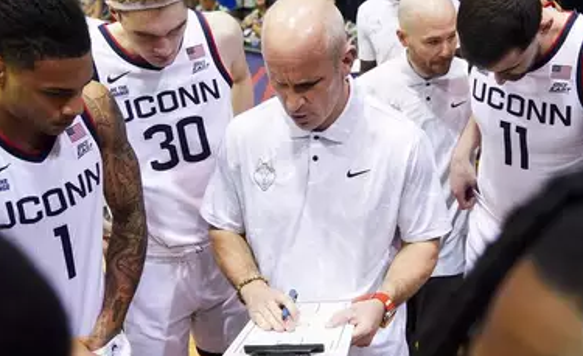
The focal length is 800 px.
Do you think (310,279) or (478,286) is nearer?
(478,286)

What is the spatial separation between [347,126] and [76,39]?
0.76 m

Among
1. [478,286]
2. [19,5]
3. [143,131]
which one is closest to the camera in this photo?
[478,286]

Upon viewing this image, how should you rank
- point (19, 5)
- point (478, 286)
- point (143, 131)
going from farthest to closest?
point (143, 131), point (19, 5), point (478, 286)

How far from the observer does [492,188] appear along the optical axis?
9.95 feet

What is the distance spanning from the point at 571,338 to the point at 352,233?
1610 millimetres

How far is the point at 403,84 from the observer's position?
3328 millimetres

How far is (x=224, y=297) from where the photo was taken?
10.0ft

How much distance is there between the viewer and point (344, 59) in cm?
227

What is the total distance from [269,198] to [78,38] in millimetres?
674

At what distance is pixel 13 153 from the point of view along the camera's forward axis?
2.03 m

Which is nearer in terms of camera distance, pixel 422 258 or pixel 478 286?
pixel 478 286

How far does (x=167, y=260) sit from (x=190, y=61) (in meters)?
0.75

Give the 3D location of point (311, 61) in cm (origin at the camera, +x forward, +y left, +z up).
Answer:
(216, -6, 32)

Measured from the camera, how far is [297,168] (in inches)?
89.1

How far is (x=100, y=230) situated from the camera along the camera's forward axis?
7.39 feet

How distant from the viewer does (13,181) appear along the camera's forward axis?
6.63 feet

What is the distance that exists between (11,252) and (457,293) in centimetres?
50

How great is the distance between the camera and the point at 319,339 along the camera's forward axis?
201 centimetres

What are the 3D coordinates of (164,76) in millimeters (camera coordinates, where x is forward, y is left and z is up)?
(2922, 464, 368)

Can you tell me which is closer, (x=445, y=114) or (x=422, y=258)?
(x=422, y=258)

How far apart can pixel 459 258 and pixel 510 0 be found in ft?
3.92

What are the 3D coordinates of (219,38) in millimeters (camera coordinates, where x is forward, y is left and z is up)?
(3082, 275, 539)
